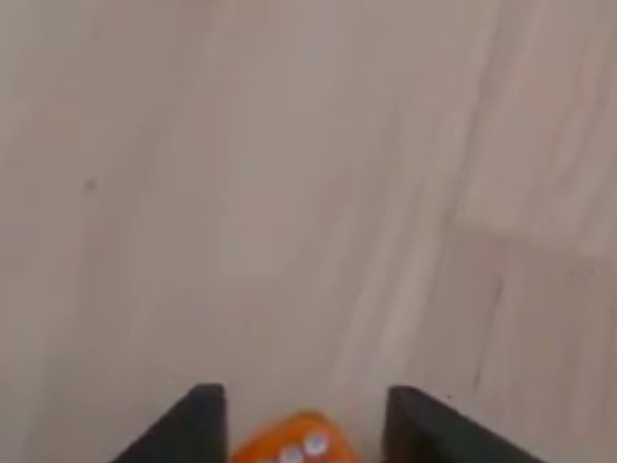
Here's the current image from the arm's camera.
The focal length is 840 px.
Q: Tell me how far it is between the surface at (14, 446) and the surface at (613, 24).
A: From the surface at (14, 446) to the surface at (613, 24) it is 119mm.
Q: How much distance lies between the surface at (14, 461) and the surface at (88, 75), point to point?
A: Taking depth into account, the surface at (14, 461) and the surface at (88, 75) are 64mm apart.
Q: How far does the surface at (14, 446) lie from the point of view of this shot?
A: The photo places the surface at (14, 446) at a depth of 113mm.
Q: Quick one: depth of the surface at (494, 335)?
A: The distance from the camera to the surface at (494, 335) is 124mm.
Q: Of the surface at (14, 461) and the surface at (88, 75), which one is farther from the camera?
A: Of the surface at (88, 75) and the surface at (14, 461), the more remote from the camera is the surface at (88, 75).
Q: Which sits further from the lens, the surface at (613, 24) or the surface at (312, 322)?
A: Between the surface at (312, 322) and the surface at (613, 24), the one lying at greater depth is the surface at (613, 24).
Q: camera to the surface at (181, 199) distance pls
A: The surface at (181, 199) is at a depth of 130mm.
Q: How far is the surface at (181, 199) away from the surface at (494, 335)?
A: A straight line from the surface at (181, 199) to the surface at (494, 335) would be 52mm long.
